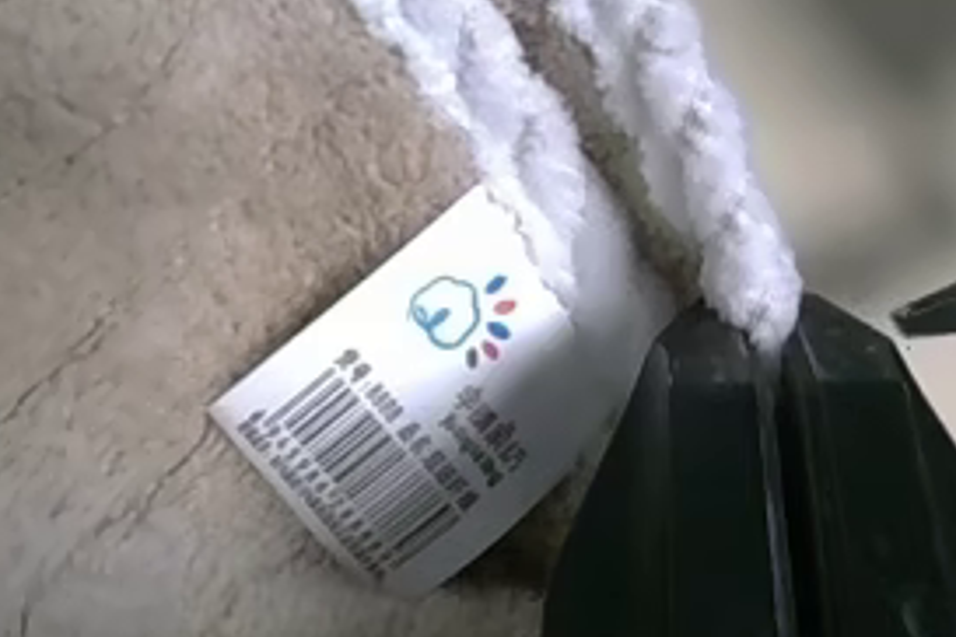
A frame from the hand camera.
**What's the white label's width?**
30 millimetres

